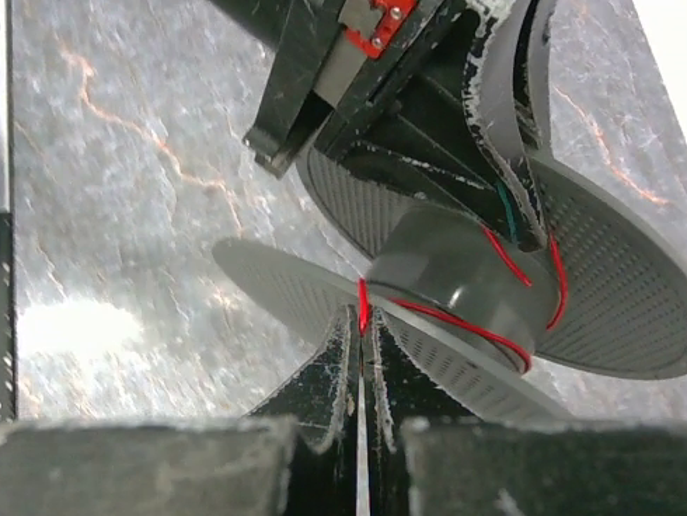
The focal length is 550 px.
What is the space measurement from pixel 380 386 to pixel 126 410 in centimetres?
39.9

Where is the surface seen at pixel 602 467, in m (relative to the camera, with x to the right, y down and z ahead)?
(0.015, 0.012, 0.032)

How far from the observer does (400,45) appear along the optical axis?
0.349ft

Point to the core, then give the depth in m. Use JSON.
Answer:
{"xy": [463, 285], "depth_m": 0.201}

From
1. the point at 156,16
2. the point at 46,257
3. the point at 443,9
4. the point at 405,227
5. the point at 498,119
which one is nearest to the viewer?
the point at 443,9

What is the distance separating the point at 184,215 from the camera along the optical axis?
1.611ft

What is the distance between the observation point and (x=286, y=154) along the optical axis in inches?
6.53

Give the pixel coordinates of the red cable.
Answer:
(366, 304)

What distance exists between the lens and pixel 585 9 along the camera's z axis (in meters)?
0.65

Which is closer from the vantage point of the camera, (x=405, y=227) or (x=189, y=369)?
(x=405, y=227)

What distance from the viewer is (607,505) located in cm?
3.0

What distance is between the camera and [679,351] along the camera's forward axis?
203mm

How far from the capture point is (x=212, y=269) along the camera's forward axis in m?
0.48

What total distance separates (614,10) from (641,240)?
0.63 meters

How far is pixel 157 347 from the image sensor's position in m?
0.46

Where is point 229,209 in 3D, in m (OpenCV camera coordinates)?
(-0.103, -0.044, 0.499)

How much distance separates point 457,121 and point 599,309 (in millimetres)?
109

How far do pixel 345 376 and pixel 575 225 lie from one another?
0.11 m

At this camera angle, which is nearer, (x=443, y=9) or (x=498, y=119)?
(x=443, y=9)
